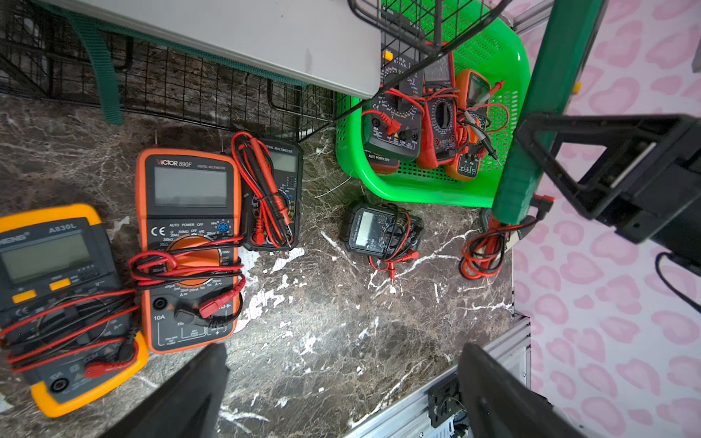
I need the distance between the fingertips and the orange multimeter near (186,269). 17.4 cm
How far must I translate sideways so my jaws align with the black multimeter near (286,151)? 6.4 cm to the left
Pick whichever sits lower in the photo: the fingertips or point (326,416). Point (326,416)
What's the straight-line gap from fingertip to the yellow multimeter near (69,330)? 22.2 cm
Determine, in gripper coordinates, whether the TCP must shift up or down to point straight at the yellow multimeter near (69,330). Down
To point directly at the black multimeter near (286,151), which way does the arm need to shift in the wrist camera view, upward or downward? Up
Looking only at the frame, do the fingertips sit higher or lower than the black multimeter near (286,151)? Lower
